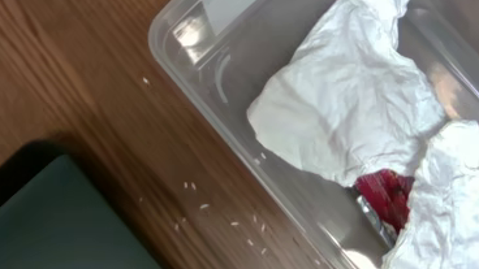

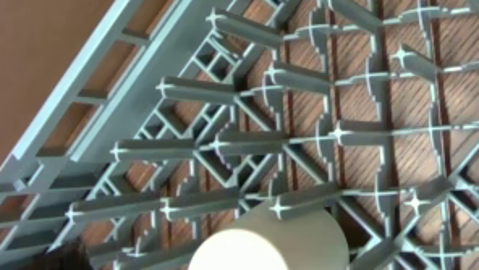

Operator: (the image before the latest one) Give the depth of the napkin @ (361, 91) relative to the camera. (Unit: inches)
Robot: 12.1 in.
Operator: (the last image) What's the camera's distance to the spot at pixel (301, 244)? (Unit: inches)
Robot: 11.2 in.
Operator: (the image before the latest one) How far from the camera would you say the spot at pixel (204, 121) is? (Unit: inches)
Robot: 14.0 in.
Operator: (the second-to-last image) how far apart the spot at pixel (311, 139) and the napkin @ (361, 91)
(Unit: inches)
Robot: 1.9 in.
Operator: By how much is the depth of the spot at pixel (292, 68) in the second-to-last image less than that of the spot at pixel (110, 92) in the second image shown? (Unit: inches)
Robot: 2.8 in.
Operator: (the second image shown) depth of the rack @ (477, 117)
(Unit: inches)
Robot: 12.2 in.
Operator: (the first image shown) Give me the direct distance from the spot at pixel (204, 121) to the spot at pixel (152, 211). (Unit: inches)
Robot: 3.4 in.
